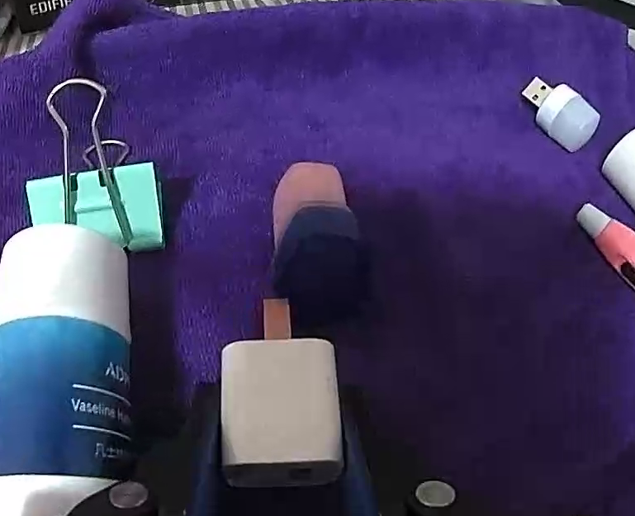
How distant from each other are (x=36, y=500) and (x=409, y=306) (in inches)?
4.42

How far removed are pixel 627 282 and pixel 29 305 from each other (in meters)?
0.191

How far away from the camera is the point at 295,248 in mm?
118

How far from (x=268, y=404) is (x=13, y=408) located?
5.4 centimetres

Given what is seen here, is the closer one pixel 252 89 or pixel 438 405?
pixel 438 405

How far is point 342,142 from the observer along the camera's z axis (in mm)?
185

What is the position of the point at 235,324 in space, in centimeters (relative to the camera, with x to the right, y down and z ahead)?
(-2.3, 1.9, 14.0)

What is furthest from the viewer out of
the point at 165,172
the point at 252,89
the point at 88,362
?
the point at 252,89

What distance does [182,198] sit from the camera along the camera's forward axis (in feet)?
0.533

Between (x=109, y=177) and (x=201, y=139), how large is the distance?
0.160ft

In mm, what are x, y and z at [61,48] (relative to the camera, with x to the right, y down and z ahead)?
(-88, -74, 151)

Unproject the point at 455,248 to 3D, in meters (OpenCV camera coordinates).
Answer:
(0.046, -0.003, 0.164)

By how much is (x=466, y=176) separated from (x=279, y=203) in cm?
8.5

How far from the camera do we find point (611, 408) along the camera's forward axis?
0.137 m

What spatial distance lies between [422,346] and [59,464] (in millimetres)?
101

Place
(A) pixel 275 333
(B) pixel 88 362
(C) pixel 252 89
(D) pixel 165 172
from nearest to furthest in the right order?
(B) pixel 88 362 → (A) pixel 275 333 → (D) pixel 165 172 → (C) pixel 252 89

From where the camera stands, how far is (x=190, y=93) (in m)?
0.181

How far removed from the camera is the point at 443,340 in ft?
0.474

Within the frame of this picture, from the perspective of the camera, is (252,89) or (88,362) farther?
(252,89)

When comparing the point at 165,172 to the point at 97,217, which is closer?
the point at 97,217

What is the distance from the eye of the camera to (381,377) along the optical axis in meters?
0.136

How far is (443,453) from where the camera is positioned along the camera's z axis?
12.6 centimetres

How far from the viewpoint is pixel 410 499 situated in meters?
0.077
